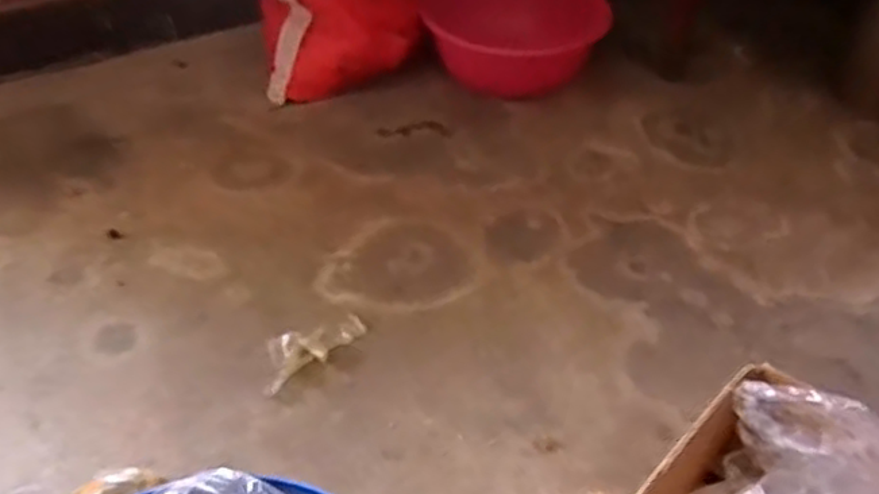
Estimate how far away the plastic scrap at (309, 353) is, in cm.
113.9
